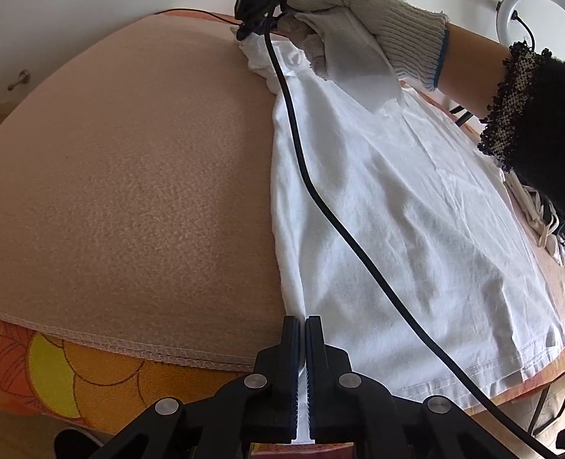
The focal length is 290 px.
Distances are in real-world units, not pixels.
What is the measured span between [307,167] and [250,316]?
0.367ft

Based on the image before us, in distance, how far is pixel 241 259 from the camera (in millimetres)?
139

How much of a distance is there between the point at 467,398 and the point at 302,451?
0.357 meters

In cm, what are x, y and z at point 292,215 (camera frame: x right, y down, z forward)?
(0.5, -0.8, 16.0)

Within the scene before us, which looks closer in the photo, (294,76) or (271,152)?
(271,152)

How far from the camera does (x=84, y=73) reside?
19.1 cm

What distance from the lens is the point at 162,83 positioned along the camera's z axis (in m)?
0.211

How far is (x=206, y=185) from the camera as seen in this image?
0.522ft

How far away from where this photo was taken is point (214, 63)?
0.856 ft

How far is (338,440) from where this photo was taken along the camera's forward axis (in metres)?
0.058

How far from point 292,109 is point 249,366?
0.196 meters

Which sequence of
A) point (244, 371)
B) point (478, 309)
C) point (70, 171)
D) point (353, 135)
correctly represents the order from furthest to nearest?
point (353, 135), point (478, 309), point (70, 171), point (244, 371)

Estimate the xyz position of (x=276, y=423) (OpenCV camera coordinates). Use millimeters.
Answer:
(-2, 48, 60)

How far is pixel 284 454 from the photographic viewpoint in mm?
350

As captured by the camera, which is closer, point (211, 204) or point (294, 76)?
point (211, 204)

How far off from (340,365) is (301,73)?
1.010 ft

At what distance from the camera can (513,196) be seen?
0.415m

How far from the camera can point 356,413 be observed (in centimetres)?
6.2

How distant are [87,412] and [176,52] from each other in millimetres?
323

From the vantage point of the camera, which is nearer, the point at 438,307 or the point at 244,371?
the point at 244,371

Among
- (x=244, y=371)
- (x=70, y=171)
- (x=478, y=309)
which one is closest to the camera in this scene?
(x=244, y=371)

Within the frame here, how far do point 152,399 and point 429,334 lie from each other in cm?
14.7

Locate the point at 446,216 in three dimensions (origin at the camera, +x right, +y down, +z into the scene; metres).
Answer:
(0.142, -0.013, 0.222)
